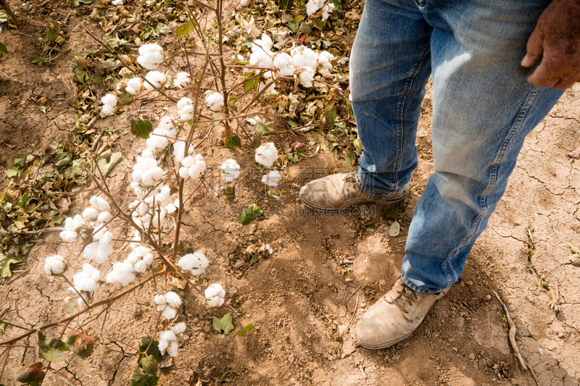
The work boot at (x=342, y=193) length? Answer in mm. 295
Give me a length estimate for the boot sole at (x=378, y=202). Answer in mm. 286
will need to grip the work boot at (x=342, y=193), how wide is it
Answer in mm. 97
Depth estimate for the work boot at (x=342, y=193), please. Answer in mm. 1072
